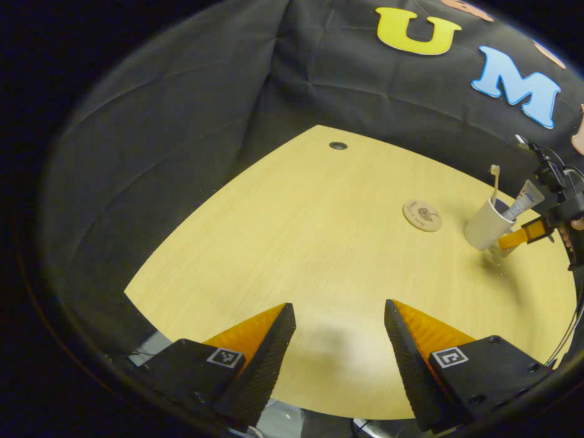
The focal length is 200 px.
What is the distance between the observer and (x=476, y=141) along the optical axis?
0.431m

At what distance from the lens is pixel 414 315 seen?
0.095 m

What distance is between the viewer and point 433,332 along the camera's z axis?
0.235 ft

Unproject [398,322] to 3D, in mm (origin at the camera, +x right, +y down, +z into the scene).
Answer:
(60, 73, 94)

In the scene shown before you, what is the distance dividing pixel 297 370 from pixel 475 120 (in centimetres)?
90.3

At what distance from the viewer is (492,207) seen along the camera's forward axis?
23.8 cm

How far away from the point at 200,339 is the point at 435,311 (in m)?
0.376

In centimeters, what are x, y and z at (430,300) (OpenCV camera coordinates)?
(22.0, 15.6, 24.7)

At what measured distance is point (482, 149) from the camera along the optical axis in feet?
1.402

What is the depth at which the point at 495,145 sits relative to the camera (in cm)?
37.7

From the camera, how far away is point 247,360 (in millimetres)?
71

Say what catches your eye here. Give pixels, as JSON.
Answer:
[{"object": "round cork coaster", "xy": [422, 215]}, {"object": "pale wooden desktop", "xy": [322, 243]}, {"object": "white cup", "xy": [487, 224]}, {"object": "toothpaste", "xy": [524, 201]}, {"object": "toothbrush", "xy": [494, 180]}]

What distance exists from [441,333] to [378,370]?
204 millimetres

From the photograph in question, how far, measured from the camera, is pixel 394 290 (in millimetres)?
270

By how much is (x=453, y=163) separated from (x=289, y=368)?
0.853m
